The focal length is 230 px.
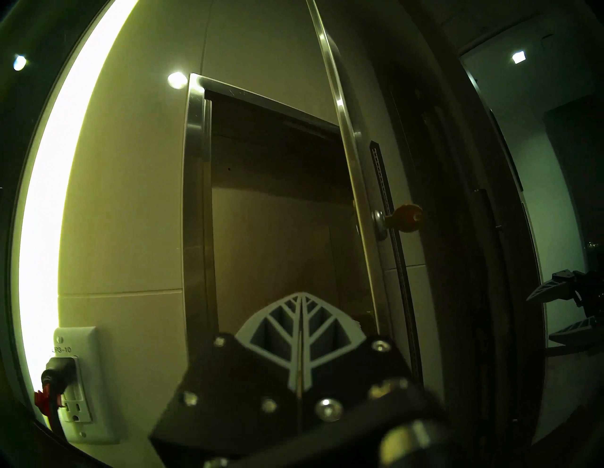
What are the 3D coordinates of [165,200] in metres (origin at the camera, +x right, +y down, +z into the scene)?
(-0.155, -0.040, 0.247)

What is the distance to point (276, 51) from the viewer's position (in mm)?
423

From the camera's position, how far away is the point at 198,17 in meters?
0.330

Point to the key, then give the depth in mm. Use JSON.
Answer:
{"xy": [406, 218], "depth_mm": 145}

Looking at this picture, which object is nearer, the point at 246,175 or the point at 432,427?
the point at 432,427

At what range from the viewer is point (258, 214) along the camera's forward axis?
0.424 metres

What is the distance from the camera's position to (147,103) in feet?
0.839

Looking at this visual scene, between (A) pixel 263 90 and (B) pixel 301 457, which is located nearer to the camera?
(B) pixel 301 457

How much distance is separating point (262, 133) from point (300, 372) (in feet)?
1.409

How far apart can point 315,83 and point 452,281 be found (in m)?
0.627

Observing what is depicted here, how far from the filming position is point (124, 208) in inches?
8.68

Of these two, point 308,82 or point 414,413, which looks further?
point 308,82

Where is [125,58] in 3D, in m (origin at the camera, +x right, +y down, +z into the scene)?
(-0.243, -0.243, 0.245)

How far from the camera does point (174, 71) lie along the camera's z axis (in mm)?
286

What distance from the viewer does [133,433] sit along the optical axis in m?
0.169

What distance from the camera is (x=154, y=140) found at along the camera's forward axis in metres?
0.254

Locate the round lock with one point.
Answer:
(379, 218)

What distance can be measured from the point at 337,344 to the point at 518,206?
0.484m

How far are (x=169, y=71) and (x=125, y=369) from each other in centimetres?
37.6
